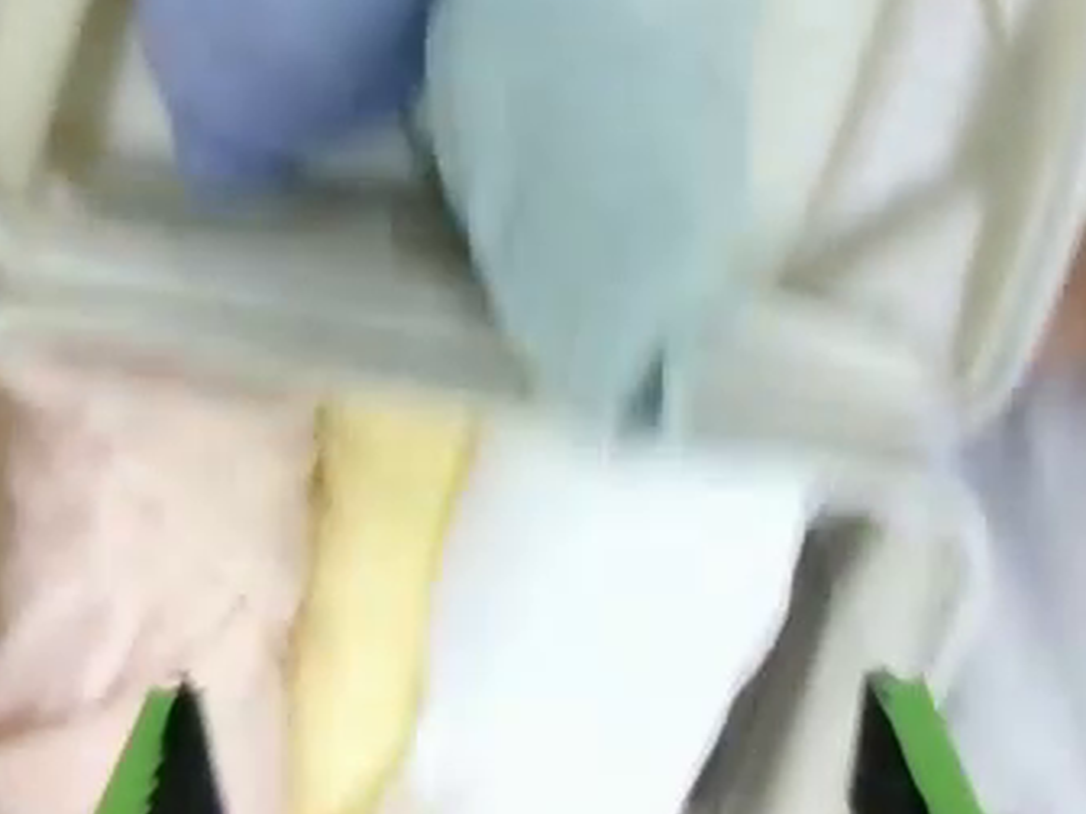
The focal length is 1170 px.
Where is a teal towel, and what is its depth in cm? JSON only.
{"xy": [599, 4], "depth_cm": 25.9}
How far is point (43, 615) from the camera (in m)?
0.30
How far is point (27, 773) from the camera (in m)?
0.32
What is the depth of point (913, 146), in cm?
37.2
